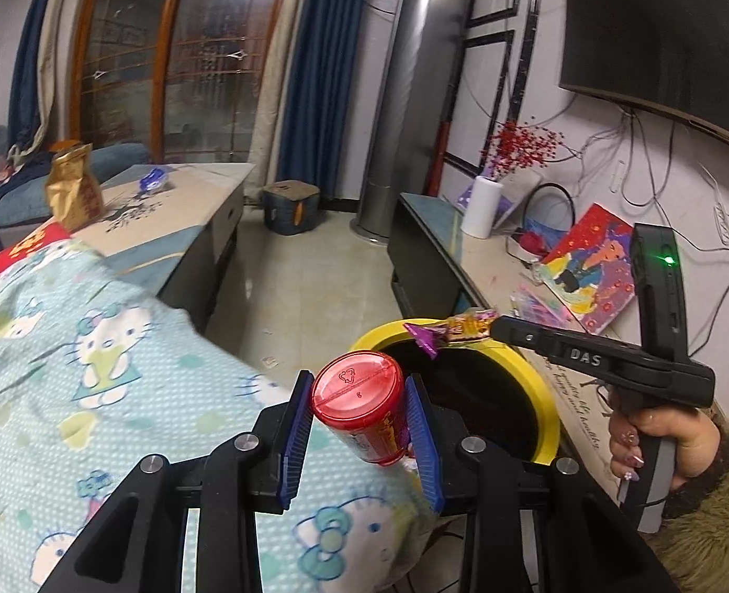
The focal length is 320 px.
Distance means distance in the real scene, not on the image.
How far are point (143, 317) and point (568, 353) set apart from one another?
358mm

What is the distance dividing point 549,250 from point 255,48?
2199 millimetres

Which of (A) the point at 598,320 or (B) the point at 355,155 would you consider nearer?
(A) the point at 598,320

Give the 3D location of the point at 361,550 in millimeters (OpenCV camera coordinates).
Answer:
(-1, 152, 149)

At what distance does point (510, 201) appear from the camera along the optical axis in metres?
1.068

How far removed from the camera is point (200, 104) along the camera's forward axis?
1.788 meters

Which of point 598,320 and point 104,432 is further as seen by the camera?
point 598,320

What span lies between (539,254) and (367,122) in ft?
4.872

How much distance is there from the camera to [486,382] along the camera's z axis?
0.438 metres

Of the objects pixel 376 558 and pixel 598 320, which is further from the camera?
pixel 598 320

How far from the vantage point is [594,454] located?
366mm

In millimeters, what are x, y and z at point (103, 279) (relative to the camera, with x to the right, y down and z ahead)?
(-302, -21, 281)

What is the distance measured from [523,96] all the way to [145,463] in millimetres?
1486

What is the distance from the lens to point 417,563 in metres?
0.556

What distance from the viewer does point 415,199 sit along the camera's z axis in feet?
4.055

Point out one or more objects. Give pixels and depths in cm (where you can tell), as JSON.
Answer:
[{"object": "crinkled purple-and-yellow wrapper", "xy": [454, 328], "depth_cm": 24.5}, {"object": "red plastic cup", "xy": [360, 406], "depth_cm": 9.8}, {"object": "bin", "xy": [546, 404], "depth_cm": 34.3}, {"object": "patterned blanket", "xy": [75, 367]}]

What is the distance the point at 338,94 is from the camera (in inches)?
65.42

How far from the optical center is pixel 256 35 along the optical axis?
1.587 meters
